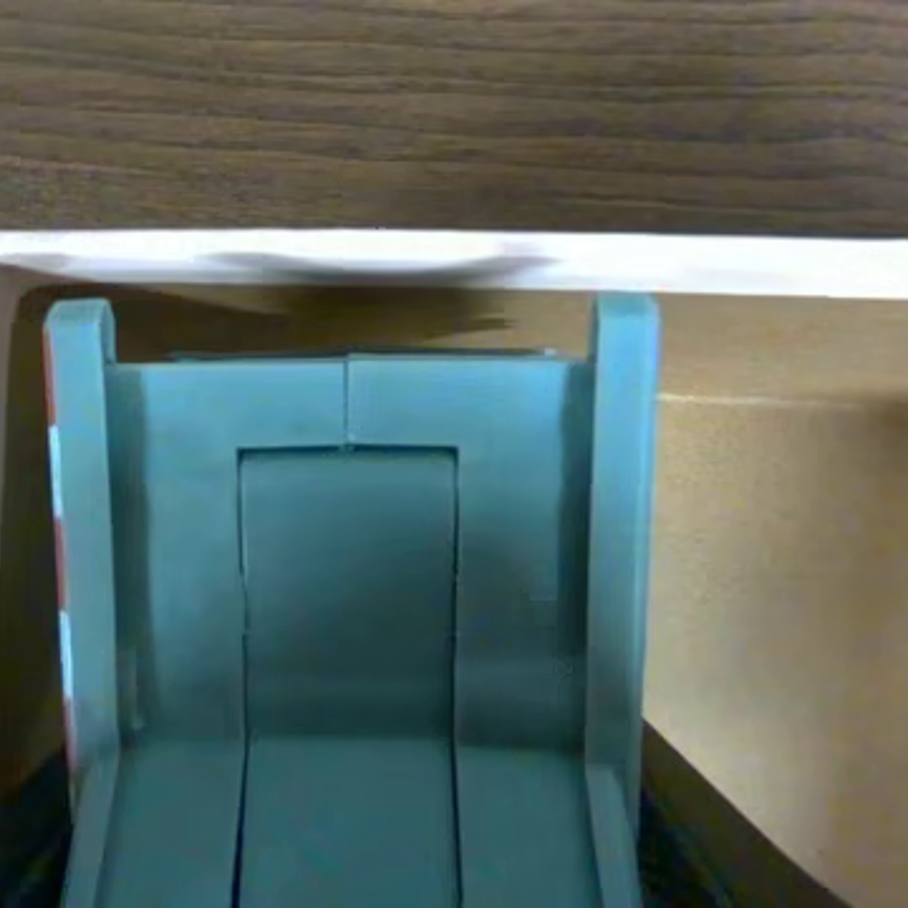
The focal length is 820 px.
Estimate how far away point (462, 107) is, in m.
0.177
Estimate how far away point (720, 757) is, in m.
0.165
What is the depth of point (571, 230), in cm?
17.4
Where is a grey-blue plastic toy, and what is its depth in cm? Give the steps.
Pixel: (356, 520)
Edge pixels: (61, 601), (644, 601)
Apparent size = 644 − 61 = 583 px
True size ≈ 5.0 cm
Distance from the camera = focal length × true size ÷ apparent size = 820 × 5.0 ÷ 583 = 7.0 cm
